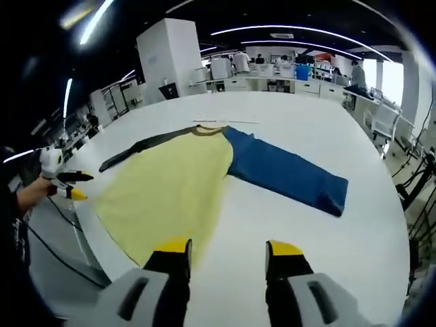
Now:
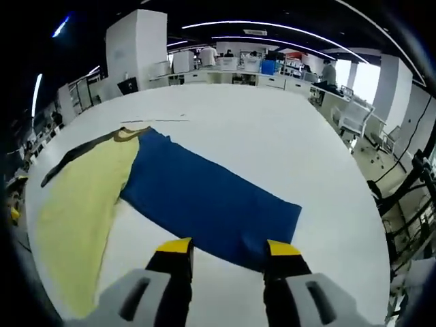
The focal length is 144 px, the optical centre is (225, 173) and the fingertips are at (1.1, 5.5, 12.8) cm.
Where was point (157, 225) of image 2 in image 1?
[276, 192]
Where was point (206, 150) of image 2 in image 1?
[282, 145]
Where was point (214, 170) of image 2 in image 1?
[292, 157]
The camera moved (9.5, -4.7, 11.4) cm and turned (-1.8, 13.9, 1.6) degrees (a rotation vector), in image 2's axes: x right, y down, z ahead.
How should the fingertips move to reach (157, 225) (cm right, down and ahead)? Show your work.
Same point in image 1: (276, 192)
Lens distortion: too large to triangulate
Depth by eye ≈ 15.3 cm
Right of the camera ≈ -8.3 cm
Down from the camera ≈ 6.2 cm
From the fingertips = (right, down, depth) − fingertips = (-8.3, 6.2, 15.3) − (1.1, 5.5, 12.8) = (-9.4, 0.7, 2.5) cm
Between the fingers? no
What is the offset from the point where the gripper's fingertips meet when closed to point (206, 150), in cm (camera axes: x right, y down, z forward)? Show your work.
Same point in image 1: (282, 145)
Lens distortion: too large to triangulate
Depth by eye ≈ 25.8 cm
Right of the camera ≈ -3.6 cm
Down from the camera ≈ -4.2 cm
From the fingertips = (right, down, depth) − fingertips = (-3.6, -4.2, 25.8) − (1.1, 5.5, 12.8) = (-4.7, -9.7, 13.0) cm
Between the fingers? no
